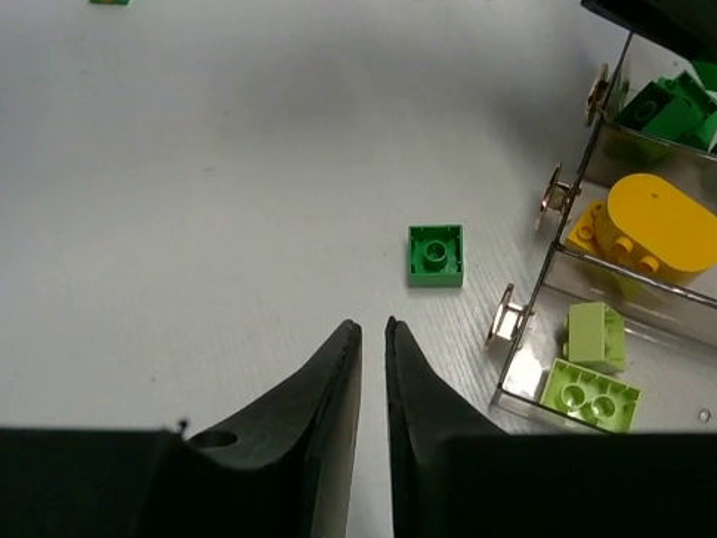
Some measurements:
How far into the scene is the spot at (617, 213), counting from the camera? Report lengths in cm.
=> 29 cm
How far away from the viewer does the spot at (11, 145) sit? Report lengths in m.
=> 0.44 m
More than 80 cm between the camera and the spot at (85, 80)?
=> no
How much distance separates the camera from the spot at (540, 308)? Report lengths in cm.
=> 34 cm
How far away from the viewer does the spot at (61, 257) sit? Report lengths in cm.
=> 40 cm
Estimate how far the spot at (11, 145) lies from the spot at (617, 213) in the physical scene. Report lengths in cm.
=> 42 cm
